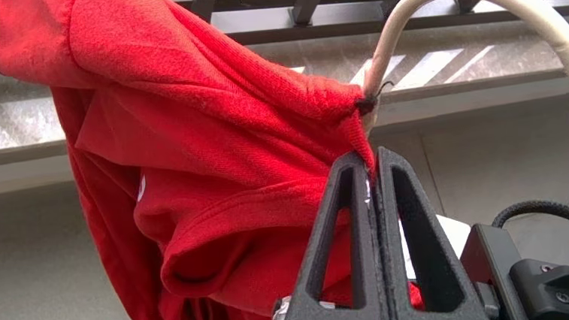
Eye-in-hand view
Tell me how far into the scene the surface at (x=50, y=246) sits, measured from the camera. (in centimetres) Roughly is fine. 81 centimetres
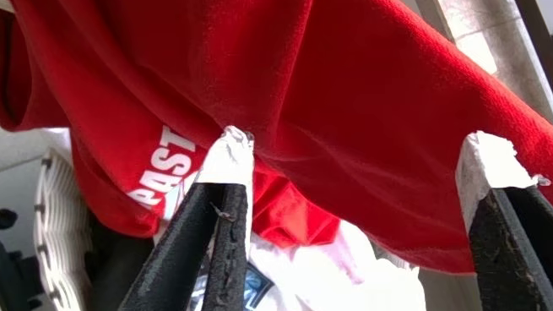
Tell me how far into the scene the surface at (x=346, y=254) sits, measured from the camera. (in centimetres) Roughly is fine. 53 centimetres
